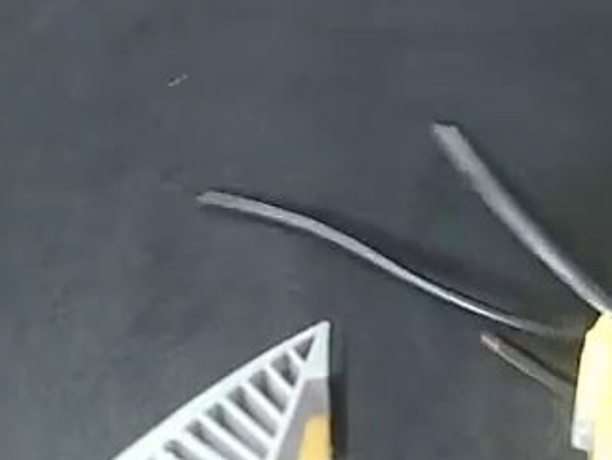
What's the range from the camera to the spot at pixel x=349, y=105?
A. 20.2 cm B. 10.1 cm
=> A
Depth estimate for the spot at pixel x=267, y=46, please.
A. 20.7 cm B. 45.0 cm C. 9.5 cm
=> A
How far away from the viewer does the spot at pixel x=294, y=319 sit?
A. 20.7 cm B. 9.5 cm
=> A
How far does the spot at pixel x=386, y=119 sit from the spot at pixel x=267, y=46?
A. 6.6 cm B. 12.9 cm C. 3.4 cm D. 25.3 cm
=> C
